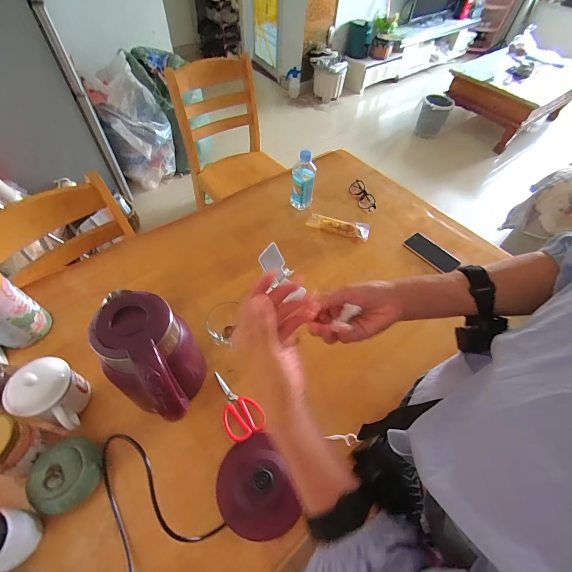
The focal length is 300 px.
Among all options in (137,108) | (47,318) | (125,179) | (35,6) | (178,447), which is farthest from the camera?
(125,179)

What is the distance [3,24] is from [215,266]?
5.058 feet

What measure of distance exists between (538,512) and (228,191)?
1.753 m

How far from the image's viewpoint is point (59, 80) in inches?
62.29

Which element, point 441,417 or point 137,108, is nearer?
point 441,417

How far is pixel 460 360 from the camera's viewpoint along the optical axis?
397 mm

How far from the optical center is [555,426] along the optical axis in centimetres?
19.5

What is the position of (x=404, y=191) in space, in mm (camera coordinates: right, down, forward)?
(423, -338, 1074)

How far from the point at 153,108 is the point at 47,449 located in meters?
2.218

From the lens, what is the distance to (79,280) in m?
0.781

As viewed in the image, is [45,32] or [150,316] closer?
[150,316]

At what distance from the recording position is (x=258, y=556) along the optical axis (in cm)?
48.3

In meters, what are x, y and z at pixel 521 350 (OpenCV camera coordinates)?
(0.213, 0.058, 0.273)

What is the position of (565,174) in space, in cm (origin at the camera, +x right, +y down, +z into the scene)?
(157.5, -62.6, 169.6)

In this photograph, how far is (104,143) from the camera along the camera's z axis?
199.1 centimetres

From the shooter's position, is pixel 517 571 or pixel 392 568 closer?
pixel 517 571

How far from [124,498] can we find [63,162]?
6.693ft

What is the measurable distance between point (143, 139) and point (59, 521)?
2.280 m

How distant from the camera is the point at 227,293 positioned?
2.474 ft

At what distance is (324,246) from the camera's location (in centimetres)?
89.5

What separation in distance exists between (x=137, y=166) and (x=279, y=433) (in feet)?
8.254

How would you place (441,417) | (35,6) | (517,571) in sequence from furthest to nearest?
(35,6), (441,417), (517,571)

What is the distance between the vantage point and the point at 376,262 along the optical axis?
0.879 metres
